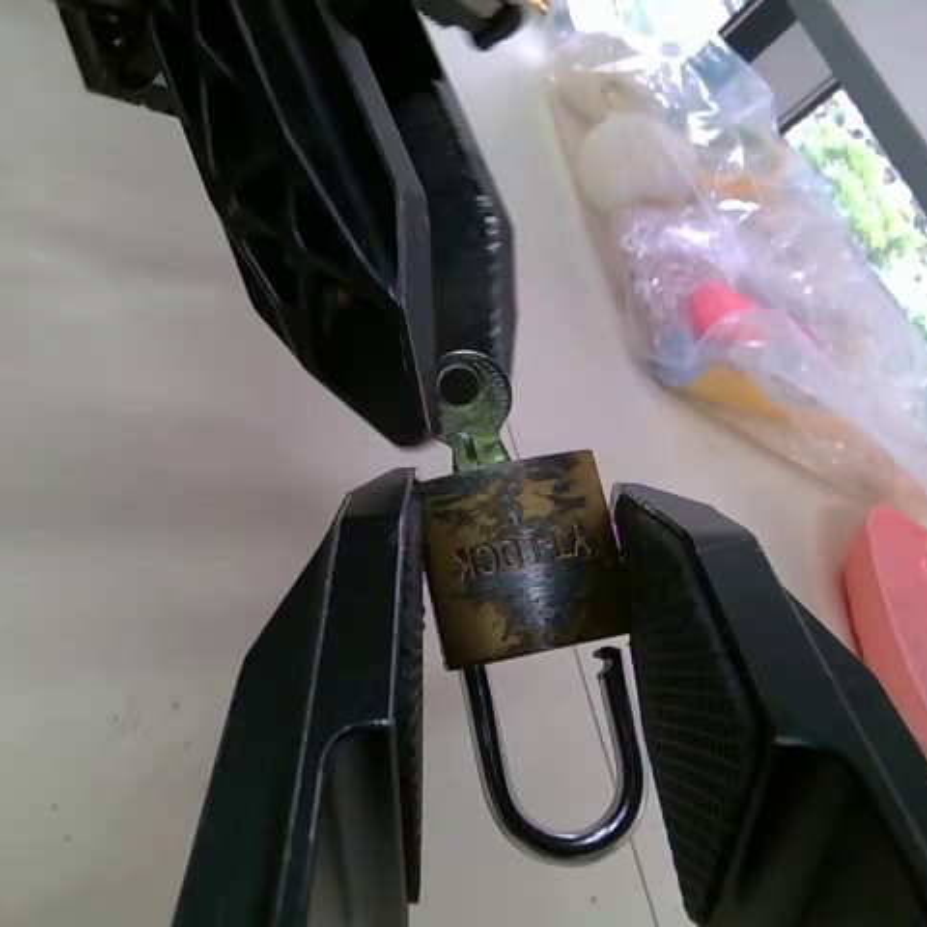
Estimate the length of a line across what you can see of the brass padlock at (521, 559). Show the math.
Physical span ≈ 2.4 cm
Edge pixels: (500, 463), (541, 650)
Span in pixels = √((541 - 500)² + (650 - 463)²) = 191 px
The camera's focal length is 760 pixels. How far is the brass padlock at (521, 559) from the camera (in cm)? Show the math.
Depth = focal length × physical span / span in pixels = 760 × 2.4 / 191 = 9.5 cm
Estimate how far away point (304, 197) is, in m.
0.10
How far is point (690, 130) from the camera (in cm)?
46.9
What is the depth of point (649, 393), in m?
0.41
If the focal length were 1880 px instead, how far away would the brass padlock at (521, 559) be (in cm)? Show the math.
Depth = focal length × physical span / span in pixels = 1880 × 2.4 / 191 = 23.6 cm
